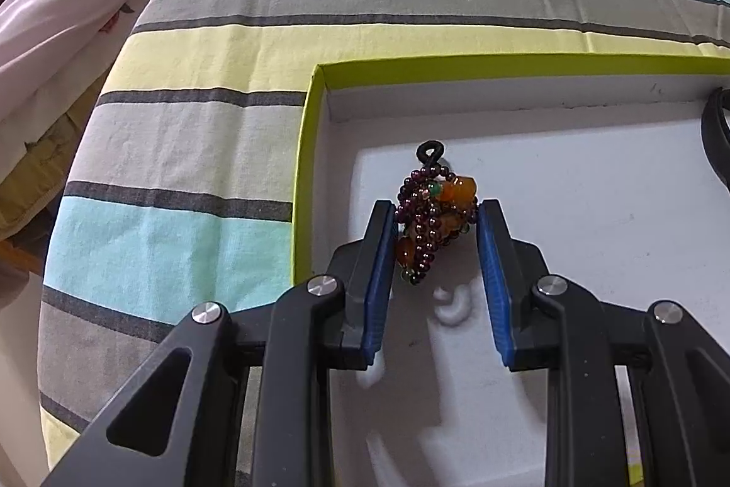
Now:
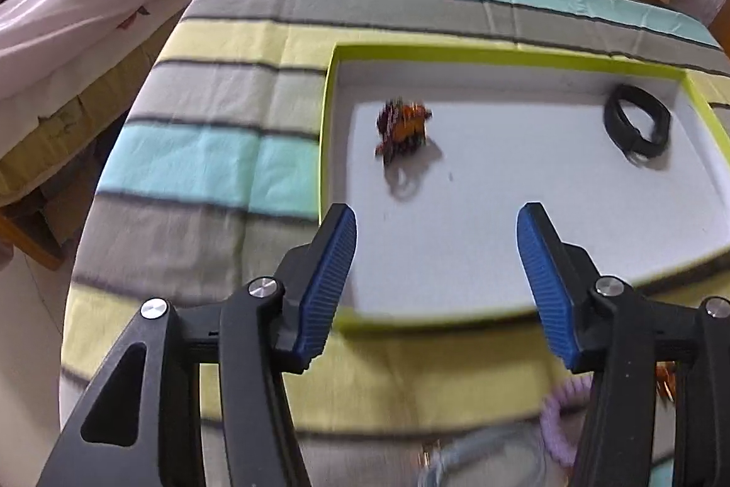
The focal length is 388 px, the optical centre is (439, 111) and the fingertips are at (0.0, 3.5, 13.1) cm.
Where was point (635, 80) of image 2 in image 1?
out of view
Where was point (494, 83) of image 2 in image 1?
[564, 101]
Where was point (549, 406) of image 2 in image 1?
out of view
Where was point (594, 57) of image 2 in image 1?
[682, 51]
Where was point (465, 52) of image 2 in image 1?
[517, 60]
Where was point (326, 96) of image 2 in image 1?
[303, 147]
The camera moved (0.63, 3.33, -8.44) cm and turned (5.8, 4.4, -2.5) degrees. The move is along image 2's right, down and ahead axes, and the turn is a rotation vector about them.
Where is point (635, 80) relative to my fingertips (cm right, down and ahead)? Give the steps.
Same point in image 1: out of view, so can't triangulate
Depth ≈ 27.6 cm
Right of the camera ≈ 15.4 cm
Down from the camera ≈ -2.4 cm
From the fingertips = (right, down, depth) - fingertips = (15.4, -2.4, 27.6) - (0.0, 3.5, 13.1) = (15.4, -5.9, 14.5) cm
Would closing now pinch that exact spot? no
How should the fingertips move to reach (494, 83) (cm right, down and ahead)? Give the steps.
Same point in image 1: (564, 101)
Lens distortion: small
With the camera's turn undone = (564, 101) rotated by (-5.8, -4.4, 2.5) degrees = (532, 145)
Shift in y = 145 - 83 = 62 px
Pixels from centre = 145 - 111 = 34 px
Depth = (focal length * move down - pixels from centre * move ahead) / shift = (388 * 3.33 - 34 * (-8.44)) / 62 = (1292.04 - (-286.96)) / 62 = 1579 / 62 = 25.5 cm
Right of the camera = (x - centre x) * depth / focal length = (494 - 439) * 25.5 / 388 = 3.6 cm
Down from the camera = (y - centre y) * depth / focal length = (83 - 111) * 25.5 / 388 = -1.8 cm
From the fingertips = (right, down, depth) - fingertips = (3.6, -1.8, 25.5) - (0.0, 3.5, 13.1) = (3.6, -5.3, 12.4) cm
Would closing now pinch that exact spot? no
